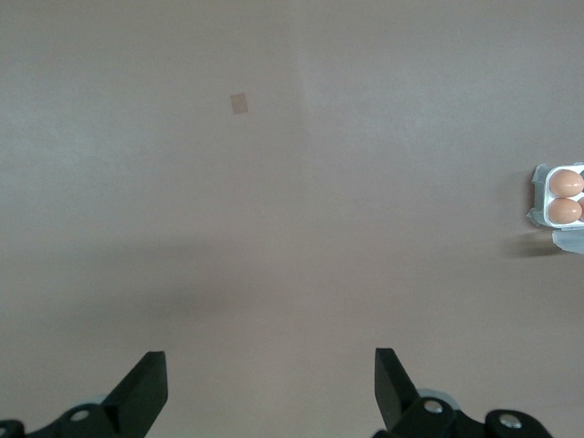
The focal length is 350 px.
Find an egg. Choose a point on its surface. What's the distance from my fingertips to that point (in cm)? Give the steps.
Where the fingertips would meet: at (272, 356), depth ≈ 16.4 cm
Egg: at (567, 182), depth ≈ 54.1 cm
Forward = object depth - fingertip depth = 54.1 - 16.4 = 37.7 cm
Right of the fingertips ≈ 43.1 cm
Down from the fingertips ≈ -12.4 cm
Distance = √(forward² + right² + down²) = √(37.7² + 43.1² + (-12.4)²) = 58.6 cm
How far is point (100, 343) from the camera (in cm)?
60.7
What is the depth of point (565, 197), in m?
0.551
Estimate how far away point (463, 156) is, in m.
0.575
